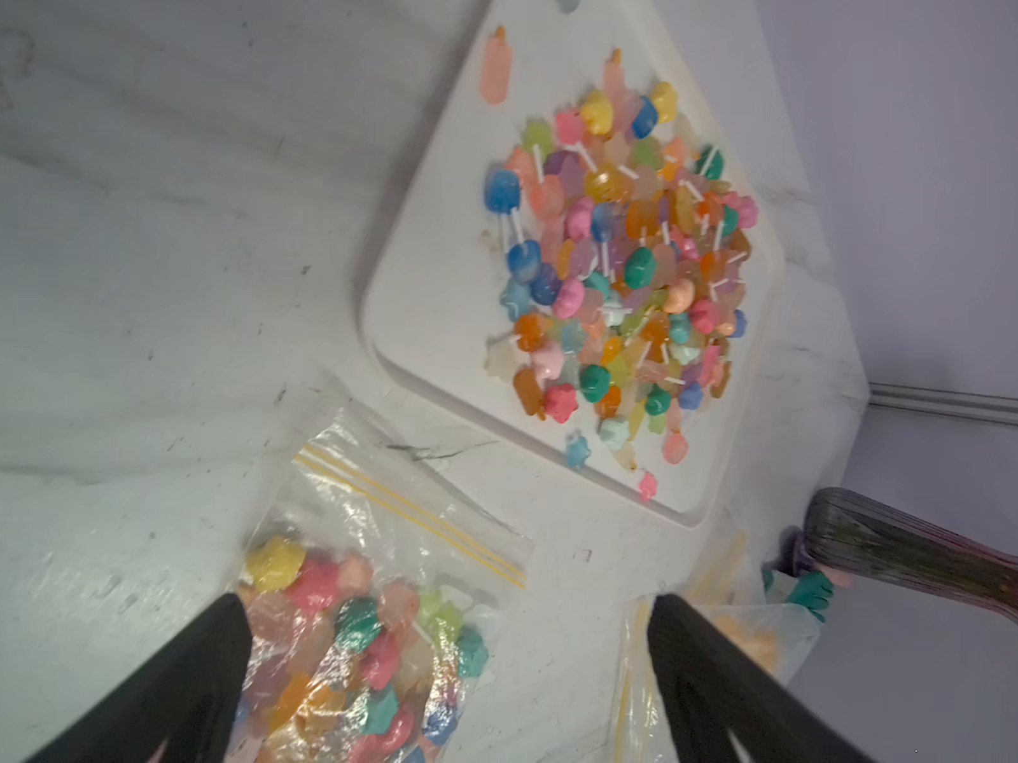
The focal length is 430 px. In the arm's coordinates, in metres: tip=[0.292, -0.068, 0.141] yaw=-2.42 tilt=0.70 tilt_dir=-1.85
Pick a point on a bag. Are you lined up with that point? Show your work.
Bag: pixel (357, 635)
Where the gripper would land if it went straight down: (302, 471)
Error right in the picture ≈ 0.022 m
Error up in the picture ≈ -0.082 m
Picture right, in the arm's axes = (cos(yaw), sin(yaw)) = (cos(-2.42), sin(-2.42)) = (-0.751, -0.661)
Picture up, in the arm's axes = (-sin(yaw), cos(yaw)) = (0.661, -0.751)
Move = error right · picture right + error up · picture up = 0.022 · (-0.751, -0.661) + (-0.082) · (0.661, -0.751) = (-0.071, 0.047) m
Goal = tip + move = (0.292, -0.068) + (-0.071, 0.047) = (0.221, -0.021) m
Distance to move = √((-0.071)² + 0.047²) = 0.085 m
Lined up (within 0.02 m)? 0.085 ≥ 0.02, so no
